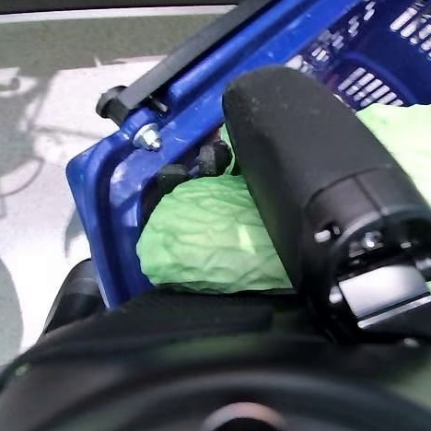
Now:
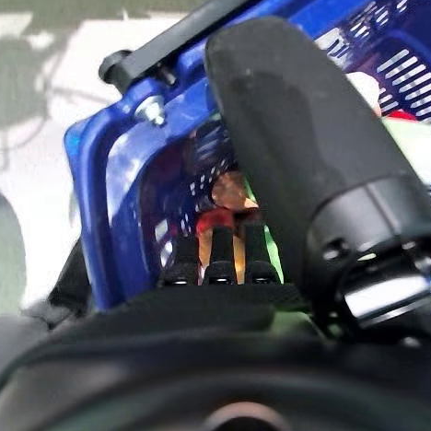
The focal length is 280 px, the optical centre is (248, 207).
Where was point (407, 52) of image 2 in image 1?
[363, 70]
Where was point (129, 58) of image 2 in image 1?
[124, 92]
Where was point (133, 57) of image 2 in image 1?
[128, 91]
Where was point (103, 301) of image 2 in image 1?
hidden
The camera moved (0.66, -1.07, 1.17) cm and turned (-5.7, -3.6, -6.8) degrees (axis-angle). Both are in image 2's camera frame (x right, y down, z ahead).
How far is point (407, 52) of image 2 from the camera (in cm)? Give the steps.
In image 1: (363, 70)
Lens distortion: small
Without the rotation = (363, 70) rotated by (5.7, 3.6, 6.8) degrees = (410, 46)
Shift in y = 46 − 52 = -6 px, too small to triangulate
Depth by eye ≈ 33.0 cm
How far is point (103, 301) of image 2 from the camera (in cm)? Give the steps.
In image 1: hidden, so can't triangulate
Depth by eye ≈ 14.1 cm
